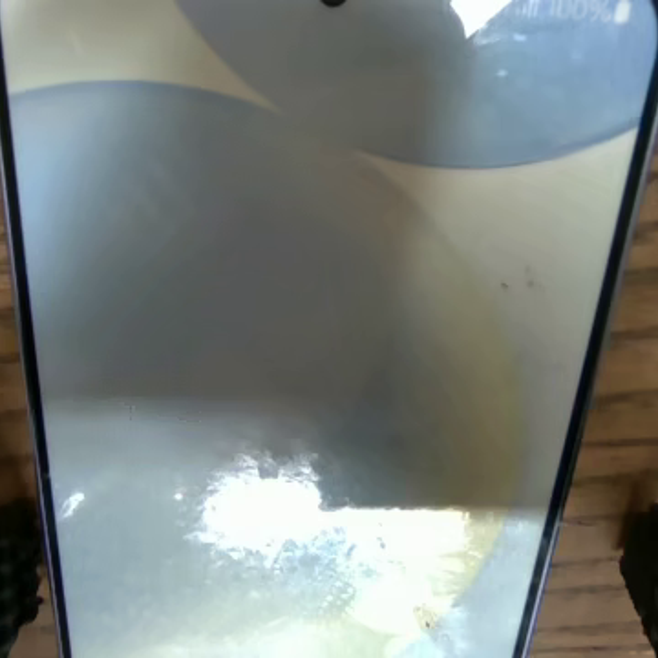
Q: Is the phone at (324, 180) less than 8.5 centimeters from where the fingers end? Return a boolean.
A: True
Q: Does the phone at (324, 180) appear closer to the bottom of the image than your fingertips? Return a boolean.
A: False
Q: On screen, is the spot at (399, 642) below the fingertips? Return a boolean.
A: True
